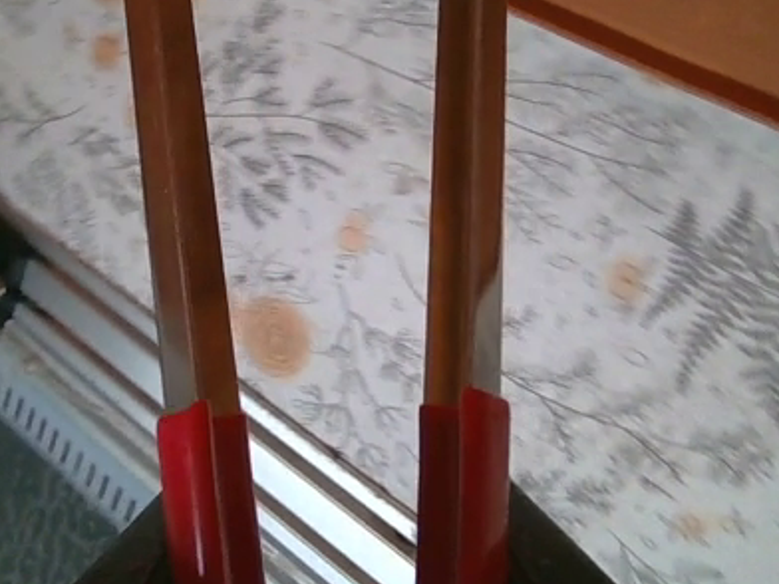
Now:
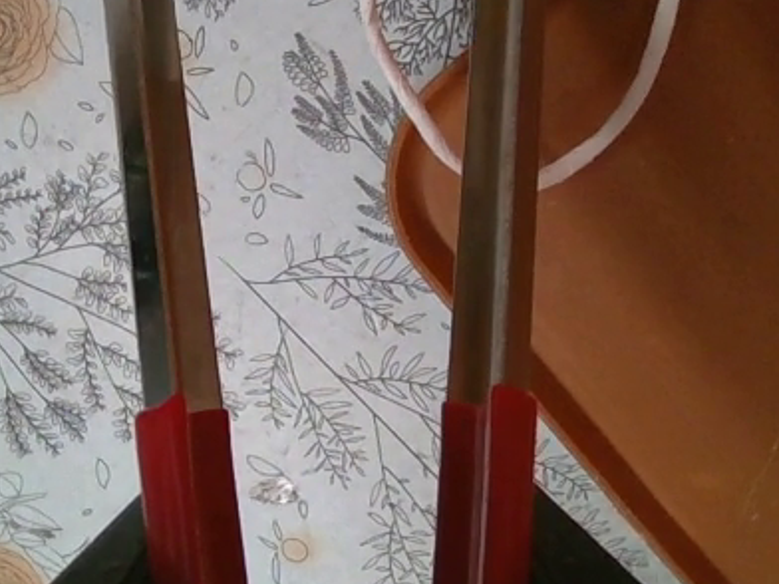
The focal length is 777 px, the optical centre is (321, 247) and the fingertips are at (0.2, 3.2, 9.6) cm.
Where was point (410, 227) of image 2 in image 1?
out of view
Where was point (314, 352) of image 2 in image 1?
[393, 72]
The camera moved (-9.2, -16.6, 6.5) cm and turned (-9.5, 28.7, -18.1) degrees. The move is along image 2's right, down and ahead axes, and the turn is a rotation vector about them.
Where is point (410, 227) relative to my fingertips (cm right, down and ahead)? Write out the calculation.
In image 1: out of view, so can't triangulate
Estimated depth ≈ 20.5 cm
Right of the camera = (x - centre x) × depth / focal length = (410 - 321) × 20.5 / 777 = 2.3 cm
Down from the camera = (y - centre y) × depth / focal length = (227 - 247) × 20.5 / 777 = -0.5 cm
Offset = (right, down, depth) - fingertips = (2.3, -0.5, 20.5) - (0.2, 3.2, 9.6) = (2.1, -3.7, 10.9) cm
If I closed now, would that point be between the fingertips? no
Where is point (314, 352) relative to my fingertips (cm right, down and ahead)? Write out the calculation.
In image 1: (393, 72)
Lens distortion: small
Corrected for the turn = (393, 72) rotated by (9.5, -28.7, 18.1) degrees = (67, -118)
Shift in y = -118 - 352 = -470 px
Pixels from centre = -118 - 247 = -365 px
Depth = (focal length × move down - pixels from centre × move ahead) / shift = (777 × (-16.6) - (-365) × 6.5) / (-470) = (-12898.2 - (-2372.5)) / (-470) = -10525.7 / (-470) = 22.4 cm
Right of the camera = (x - centre x) × depth / focal length = (314 - 321) × 22.4 / 777 = -0.2 cm
Down from the camera = (y - centre y) × depth / focal length = (352 - 247) × 22.4 / 777 = 3.0 cm
Offset = (right, down, depth) - fingertips = (-0.2, 3.0, 22.4) - (0.2, 3.2, 9.6) = (-0.4, -0.2, 12.8) cm
If I closed now, would that point be between the fingertips? no
